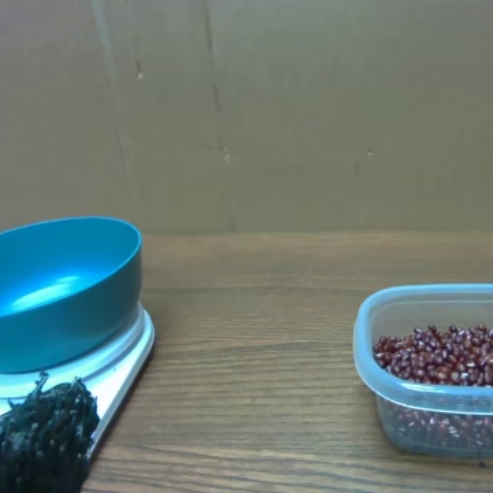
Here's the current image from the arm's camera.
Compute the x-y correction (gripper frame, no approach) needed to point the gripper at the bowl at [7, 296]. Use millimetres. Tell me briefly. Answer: Go 281 millimetres left and 138 millimetres down.
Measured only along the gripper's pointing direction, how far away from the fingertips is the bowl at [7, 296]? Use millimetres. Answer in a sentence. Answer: Depth-wise, along the approach, the bowl at [7, 296] lies in front of the fingers by 270 millimetres.
